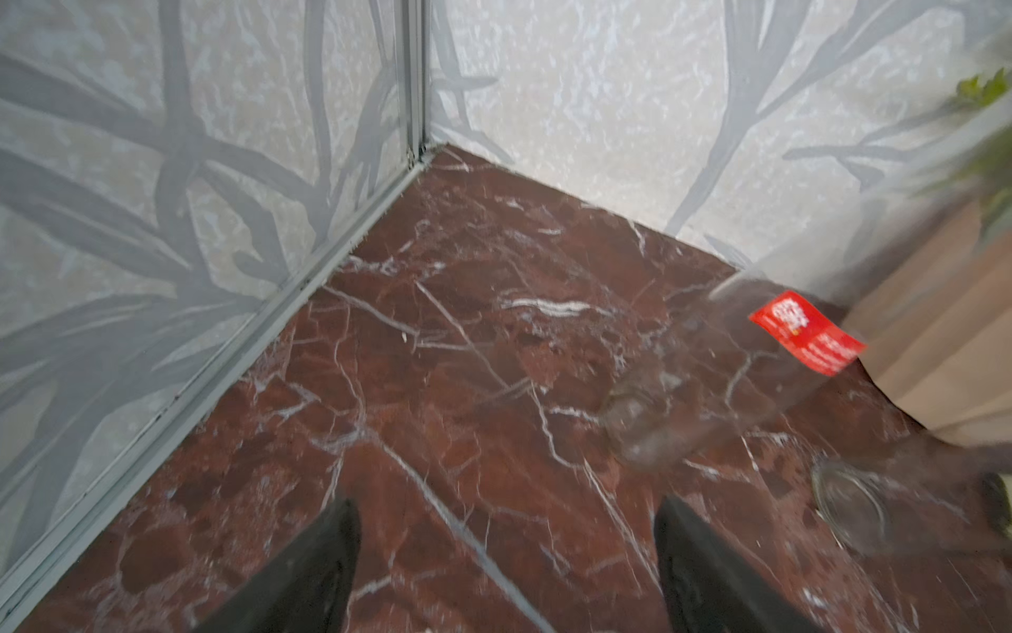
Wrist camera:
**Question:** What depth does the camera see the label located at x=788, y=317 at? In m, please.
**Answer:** 0.157 metres

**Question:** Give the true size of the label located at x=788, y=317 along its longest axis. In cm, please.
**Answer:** 4.7 centimetres

